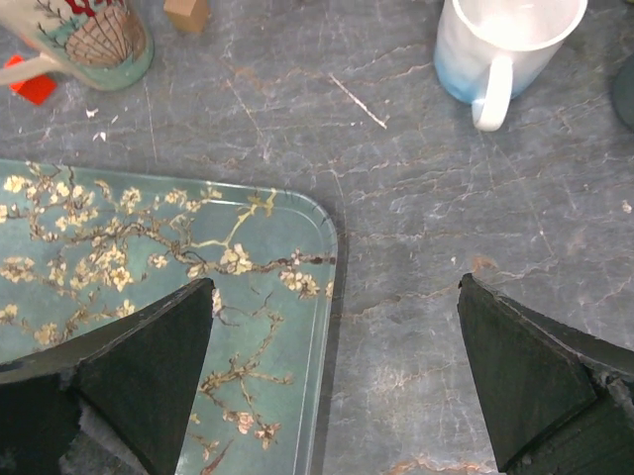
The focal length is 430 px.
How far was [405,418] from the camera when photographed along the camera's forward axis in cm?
31.0

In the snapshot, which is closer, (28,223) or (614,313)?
(614,313)

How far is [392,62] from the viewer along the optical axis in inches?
14.27

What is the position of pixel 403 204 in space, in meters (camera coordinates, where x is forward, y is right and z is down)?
(0.339, 0.070, -0.027)

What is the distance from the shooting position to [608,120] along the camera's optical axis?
1.102 feet

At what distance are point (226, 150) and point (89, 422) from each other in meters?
0.305

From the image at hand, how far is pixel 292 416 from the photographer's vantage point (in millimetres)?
313

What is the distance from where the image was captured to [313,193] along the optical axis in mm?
348

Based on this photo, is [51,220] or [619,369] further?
[51,220]

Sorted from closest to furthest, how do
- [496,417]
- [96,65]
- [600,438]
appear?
[600,438] < [496,417] < [96,65]

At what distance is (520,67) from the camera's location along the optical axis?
11.01 inches

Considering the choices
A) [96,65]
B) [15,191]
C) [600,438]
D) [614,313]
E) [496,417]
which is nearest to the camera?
[600,438]

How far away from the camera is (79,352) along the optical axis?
0.086 m

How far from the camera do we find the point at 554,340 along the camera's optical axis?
0.087m

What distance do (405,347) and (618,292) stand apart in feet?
0.550

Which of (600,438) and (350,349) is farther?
(350,349)

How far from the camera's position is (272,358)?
0.322m

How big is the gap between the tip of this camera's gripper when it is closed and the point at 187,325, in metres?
0.051

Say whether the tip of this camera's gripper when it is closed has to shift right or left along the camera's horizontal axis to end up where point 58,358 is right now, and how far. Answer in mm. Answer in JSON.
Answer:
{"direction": "left", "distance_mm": 55}

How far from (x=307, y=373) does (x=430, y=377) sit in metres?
0.091

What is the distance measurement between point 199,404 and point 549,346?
0.290 meters

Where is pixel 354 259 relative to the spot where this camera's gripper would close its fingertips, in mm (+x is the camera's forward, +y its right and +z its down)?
(185, 23, 0)

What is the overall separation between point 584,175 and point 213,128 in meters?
0.307

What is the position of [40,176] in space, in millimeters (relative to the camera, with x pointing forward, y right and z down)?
(365, -229, -50)

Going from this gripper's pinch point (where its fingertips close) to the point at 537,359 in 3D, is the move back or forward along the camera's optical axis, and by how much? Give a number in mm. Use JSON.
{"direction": "back", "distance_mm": 62}

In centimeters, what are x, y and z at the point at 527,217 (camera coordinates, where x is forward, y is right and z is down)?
(32.8, 16.6, -1.6)

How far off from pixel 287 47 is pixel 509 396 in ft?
1.141
